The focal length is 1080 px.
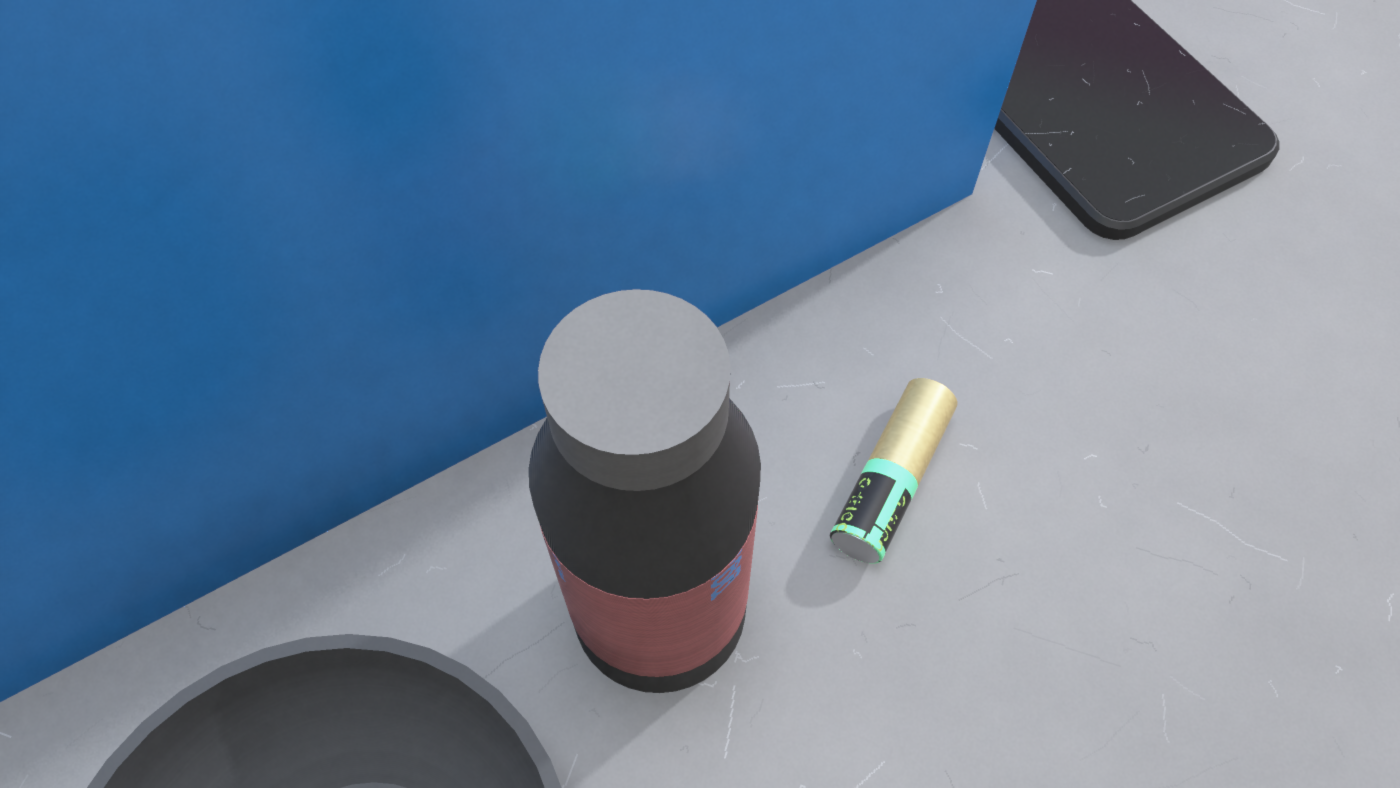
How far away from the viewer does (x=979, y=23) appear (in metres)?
0.263

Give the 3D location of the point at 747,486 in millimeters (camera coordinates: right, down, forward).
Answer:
(8, 16, 192)

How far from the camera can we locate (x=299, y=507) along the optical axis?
263 millimetres

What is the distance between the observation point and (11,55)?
0.471ft

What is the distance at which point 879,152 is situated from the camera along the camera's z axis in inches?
11.19

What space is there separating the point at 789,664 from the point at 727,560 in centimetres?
7.3

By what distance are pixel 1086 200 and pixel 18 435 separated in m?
0.277

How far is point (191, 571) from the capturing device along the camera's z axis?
10.20 inches

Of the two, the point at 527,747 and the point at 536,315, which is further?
the point at 536,315

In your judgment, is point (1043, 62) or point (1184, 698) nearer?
point (1184, 698)

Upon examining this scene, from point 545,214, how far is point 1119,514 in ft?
0.544

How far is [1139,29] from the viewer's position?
1.172ft

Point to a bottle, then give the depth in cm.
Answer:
[646,488], 17.2 cm

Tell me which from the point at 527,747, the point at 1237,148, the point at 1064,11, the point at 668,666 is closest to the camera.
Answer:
the point at 527,747

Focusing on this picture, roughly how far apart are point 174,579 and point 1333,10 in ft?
1.324

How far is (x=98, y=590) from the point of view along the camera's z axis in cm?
24.5

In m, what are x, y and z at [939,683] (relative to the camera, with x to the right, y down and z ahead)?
(0.057, 0.069, 0.259)

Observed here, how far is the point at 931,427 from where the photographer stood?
0.914 ft
